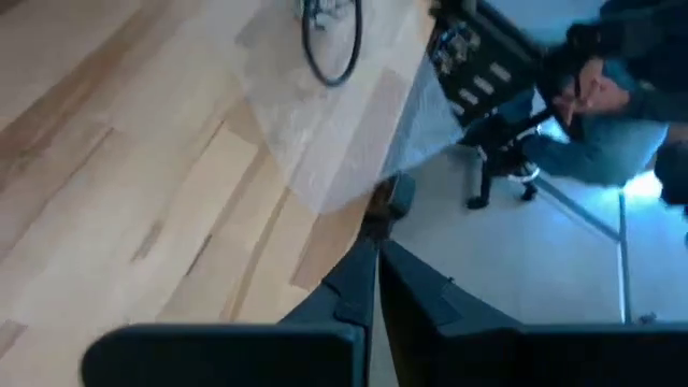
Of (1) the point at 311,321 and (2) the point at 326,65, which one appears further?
(2) the point at 326,65

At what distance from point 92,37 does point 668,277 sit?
2942 millimetres

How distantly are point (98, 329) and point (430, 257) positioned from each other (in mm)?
1258

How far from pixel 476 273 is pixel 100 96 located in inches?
57.46

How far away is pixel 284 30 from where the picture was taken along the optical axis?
441 mm

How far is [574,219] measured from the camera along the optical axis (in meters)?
1.905

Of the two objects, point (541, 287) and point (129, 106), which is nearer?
point (129, 106)

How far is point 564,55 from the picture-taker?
0.627m

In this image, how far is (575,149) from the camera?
3.708ft

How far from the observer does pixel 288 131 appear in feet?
1.309

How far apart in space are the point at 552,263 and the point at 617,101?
3.306ft

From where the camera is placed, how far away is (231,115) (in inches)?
14.69

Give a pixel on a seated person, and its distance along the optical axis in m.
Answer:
[613,97], 0.921 m

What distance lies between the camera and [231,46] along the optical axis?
400 mm

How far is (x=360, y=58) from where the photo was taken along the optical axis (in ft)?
1.596

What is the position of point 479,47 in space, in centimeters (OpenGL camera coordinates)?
(25.3, 28.2, -65.6)

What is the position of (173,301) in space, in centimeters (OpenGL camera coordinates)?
(-14.9, -9.0, -29.7)

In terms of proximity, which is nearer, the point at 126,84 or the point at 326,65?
the point at 126,84
